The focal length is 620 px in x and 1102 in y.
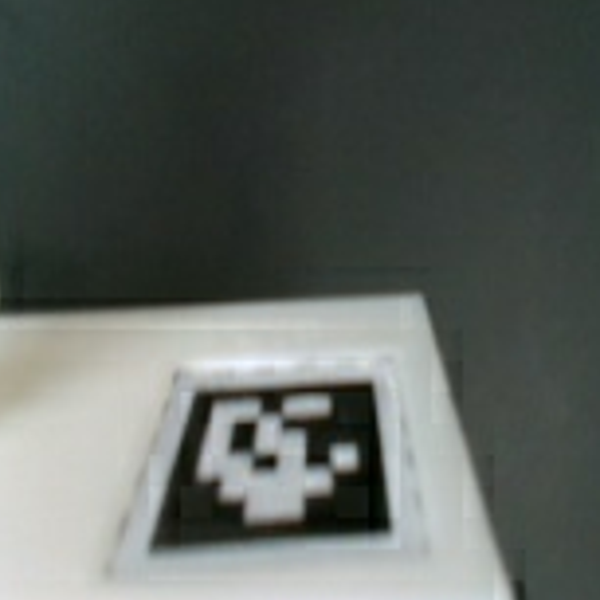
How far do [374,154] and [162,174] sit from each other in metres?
0.045

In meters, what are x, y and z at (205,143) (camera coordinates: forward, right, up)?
(0.131, -0.020, 0.018)

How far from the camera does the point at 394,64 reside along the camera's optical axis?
5.17 inches

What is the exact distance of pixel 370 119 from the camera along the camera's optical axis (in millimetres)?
133

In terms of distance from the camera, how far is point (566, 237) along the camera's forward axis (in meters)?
0.142

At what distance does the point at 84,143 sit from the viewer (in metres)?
0.129

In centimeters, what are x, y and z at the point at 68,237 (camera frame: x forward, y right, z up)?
(13.2, -4.8, 0.7)

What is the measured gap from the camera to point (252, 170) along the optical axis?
0.436ft

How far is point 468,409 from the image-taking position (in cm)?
14.8

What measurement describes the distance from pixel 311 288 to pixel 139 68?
0.044m

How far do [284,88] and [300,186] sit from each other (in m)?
0.012

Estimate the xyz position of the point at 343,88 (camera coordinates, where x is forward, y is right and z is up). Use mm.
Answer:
(131, 9, 25)

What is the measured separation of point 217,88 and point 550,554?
0.107 meters

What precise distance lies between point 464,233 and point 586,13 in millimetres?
38

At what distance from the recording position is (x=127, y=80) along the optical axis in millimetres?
127

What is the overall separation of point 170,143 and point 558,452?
103 millimetres

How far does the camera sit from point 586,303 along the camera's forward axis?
14.5cm

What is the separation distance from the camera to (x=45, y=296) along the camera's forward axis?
134mm
